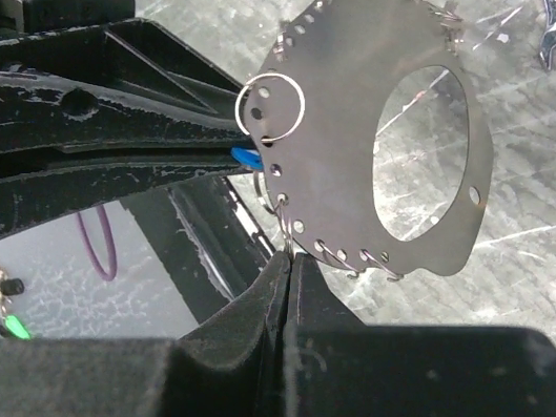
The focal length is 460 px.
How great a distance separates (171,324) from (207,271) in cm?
8.0

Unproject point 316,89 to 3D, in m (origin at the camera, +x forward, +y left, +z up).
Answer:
(0.165, -0.014, 0.043)

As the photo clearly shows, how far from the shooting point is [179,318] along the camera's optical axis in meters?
0.485

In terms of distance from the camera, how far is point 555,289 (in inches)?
12.13

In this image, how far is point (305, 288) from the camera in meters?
0.106

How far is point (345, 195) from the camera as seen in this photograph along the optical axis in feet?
0.543

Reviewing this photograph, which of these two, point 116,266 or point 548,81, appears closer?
point 548,81

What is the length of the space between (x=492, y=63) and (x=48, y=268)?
1.801 feet

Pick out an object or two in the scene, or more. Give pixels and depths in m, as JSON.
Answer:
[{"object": "perforated metal plate", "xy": [333, 196], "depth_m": 0.162}]

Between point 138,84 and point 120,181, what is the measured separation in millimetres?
37

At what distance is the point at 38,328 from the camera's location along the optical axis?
2.007 ft

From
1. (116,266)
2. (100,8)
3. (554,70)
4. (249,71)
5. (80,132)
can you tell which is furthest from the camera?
(116,266)

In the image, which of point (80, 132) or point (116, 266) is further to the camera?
point (116, 266)

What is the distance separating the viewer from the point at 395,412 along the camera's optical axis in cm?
3.0

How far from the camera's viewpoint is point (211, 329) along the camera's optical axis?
84 mm

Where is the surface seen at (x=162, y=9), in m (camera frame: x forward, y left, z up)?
(0.473, 0.117, 0.203)

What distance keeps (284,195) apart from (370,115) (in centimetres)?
5.6

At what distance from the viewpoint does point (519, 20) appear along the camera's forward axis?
308mm
